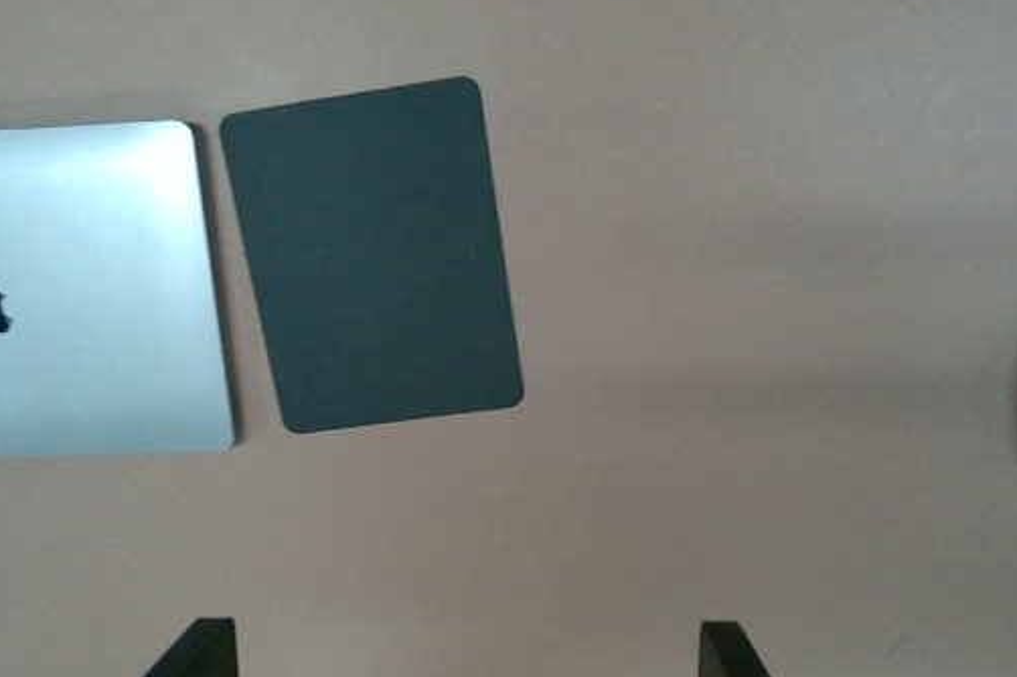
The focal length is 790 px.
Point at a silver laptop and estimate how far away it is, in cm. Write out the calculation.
Pixel: (39, 274)
Opposite edges: (39, 129), (48, 454)
Apparent size = sqrt((48 - 39)**2 + (454 - 129)**2) = 325 px
Physical size ~ 21.1 cm
Distance = focal length * physical size / apparent size = 790 * 21.1 / 325 = 51.3 cm
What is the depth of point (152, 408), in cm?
51.7
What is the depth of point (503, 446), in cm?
52.3
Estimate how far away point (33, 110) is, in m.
0.48
